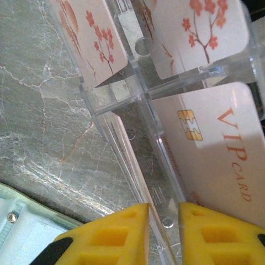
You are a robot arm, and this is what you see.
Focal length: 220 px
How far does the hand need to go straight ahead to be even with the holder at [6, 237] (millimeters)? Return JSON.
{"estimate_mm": 22}

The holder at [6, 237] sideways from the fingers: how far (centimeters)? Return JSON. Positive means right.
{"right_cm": -9.8}

